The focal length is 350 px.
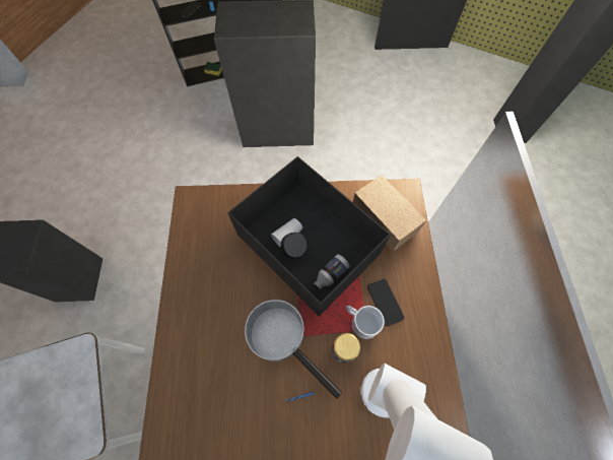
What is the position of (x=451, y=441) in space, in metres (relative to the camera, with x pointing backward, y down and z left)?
(-0.455, 0.274, -0.189)

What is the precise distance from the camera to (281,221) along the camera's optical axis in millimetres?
1260

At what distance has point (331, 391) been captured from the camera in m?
0.923

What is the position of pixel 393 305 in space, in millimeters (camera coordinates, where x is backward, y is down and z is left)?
(-1131, 241, -280)

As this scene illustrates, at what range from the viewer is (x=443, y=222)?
5.051 feet

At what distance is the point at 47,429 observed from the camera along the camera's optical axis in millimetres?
1236

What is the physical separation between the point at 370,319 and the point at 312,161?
1354 mm

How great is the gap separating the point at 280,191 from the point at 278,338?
49.8cm

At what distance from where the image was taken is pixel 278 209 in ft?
4.200

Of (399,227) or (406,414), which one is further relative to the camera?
(399,227)

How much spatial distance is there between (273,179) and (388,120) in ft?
4.971

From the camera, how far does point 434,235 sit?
5.377 feet

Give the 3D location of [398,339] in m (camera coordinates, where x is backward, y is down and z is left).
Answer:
(-1.094, 0.341, -0.287)

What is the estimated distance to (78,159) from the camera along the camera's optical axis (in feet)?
7.442

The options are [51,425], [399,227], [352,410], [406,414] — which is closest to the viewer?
[406,414]

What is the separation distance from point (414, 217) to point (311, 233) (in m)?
0.352

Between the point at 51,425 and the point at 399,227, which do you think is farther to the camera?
the point at 51,425

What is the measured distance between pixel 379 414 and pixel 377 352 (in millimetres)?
172

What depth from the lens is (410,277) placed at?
1.177 metres

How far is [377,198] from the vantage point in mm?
1192

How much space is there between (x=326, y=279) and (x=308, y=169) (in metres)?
0.368

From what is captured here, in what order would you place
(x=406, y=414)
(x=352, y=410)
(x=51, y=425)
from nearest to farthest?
(x=406, y=414) → (x=352, y=410) → (x=51, y=425)
